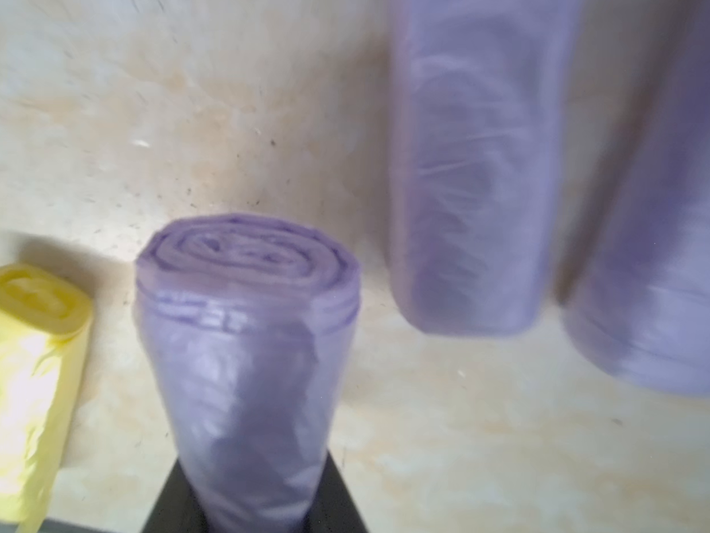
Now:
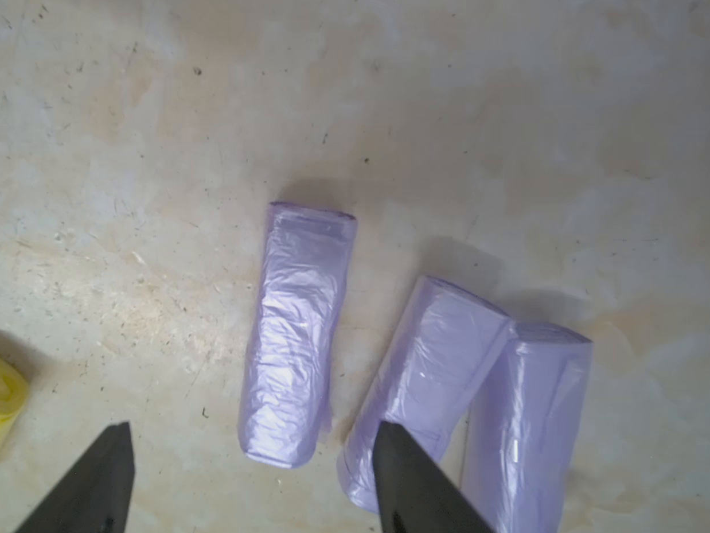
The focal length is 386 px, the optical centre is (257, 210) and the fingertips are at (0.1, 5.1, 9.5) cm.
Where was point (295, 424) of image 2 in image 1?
[506, 265]
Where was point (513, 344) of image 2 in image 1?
out of view
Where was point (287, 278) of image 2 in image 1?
out of view
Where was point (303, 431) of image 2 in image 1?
[521, 275]
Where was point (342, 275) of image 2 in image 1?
out of view
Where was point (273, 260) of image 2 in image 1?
out of view
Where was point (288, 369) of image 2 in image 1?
[481, 170]
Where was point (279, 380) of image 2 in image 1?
[464, 195]
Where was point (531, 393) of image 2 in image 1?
out of view
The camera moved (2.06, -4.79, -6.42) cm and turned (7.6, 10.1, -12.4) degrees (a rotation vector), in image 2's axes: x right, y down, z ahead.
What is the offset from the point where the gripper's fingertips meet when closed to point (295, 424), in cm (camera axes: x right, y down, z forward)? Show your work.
Match in image 1: (506, 265)
Lens distortion: small
Without the rotation = (506, 265) rotated by (-7.6, -10.1, 12.4) degrees = (404, 354)
Disparity in x = 404 − 295 = 109 px
Pixels from centre = 404 − 257 = 147 px
Depth = (focal length × move right − pixels from centre × move ahead) / disparity = (386 × 2.06 − 147 × (-6.42)) / 109 = (795.16 − (-943.74)) / 109 = 1738.9 / 109 = 16.0 cm
Right of the camera ≈ 1.6 cm
Down from the camera ≈ 8.3 cm
Offset = (right, down, depth) − fingertips = (1.6, 8.3, 16.0) − (0.1, 5.1, 9.5) = (1.5, 3.2, 6.5) cm
Between the fingers? no
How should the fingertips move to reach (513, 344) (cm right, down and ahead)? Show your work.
Match in image 1: out of view, so can't triangulate
Estimated depth ≈ 16.1 cm
Right of the camera ≈ 10.7 cm
Down from the camera ≈ 5.2 cm
Offset = (right, down, depth) − fingertips = (10.7, 5.2, 16.1) − (0.1, 5.1, 9.5) = (10.6, 0.1, 6.6) cm
Between the fingers? no
